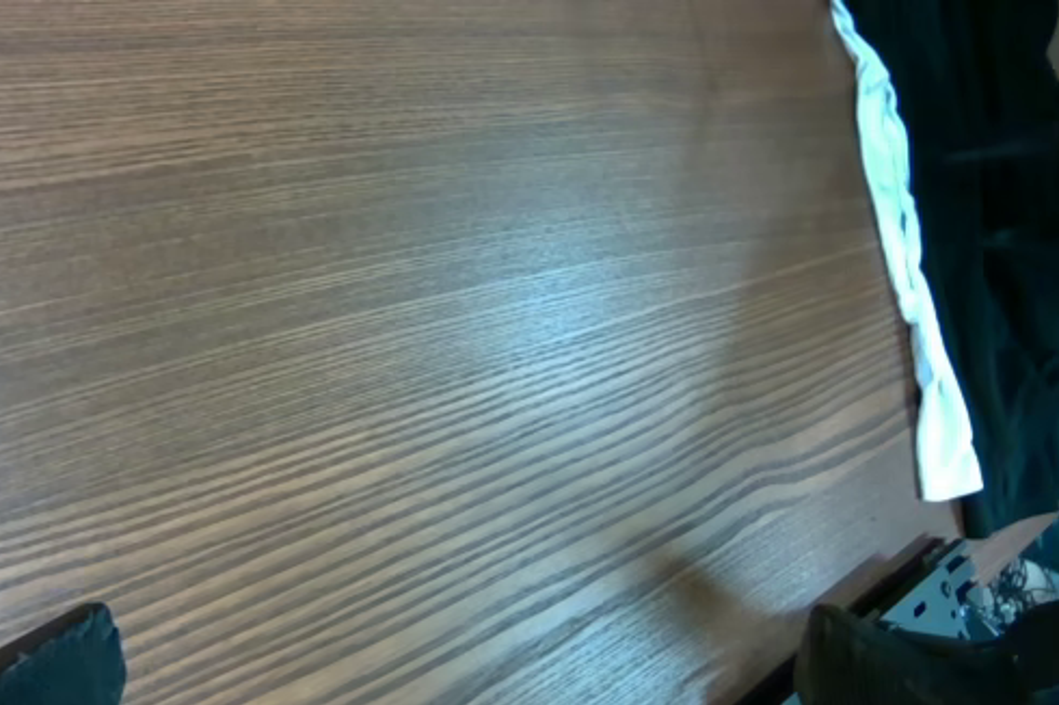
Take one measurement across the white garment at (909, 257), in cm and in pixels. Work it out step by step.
True size ≈ 36.3 cm
Opposite edges: (870, 46), (954, 497)
Size in the image = √((954 - 870)² + (497 - 46)²) = 459 px
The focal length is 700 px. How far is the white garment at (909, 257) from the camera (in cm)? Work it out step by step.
Distance from the camera = focal length · true size / size in the image = 700 · 36.3 / 459 = 55.4 cm
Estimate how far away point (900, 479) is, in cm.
50.9
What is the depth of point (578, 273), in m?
0.391
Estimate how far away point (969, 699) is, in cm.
6.7
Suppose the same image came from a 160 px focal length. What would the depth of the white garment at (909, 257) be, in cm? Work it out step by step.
Distance from the camera = focal length · true size / size in the image = 160 · 36.3 / 459 = 12.7 cm
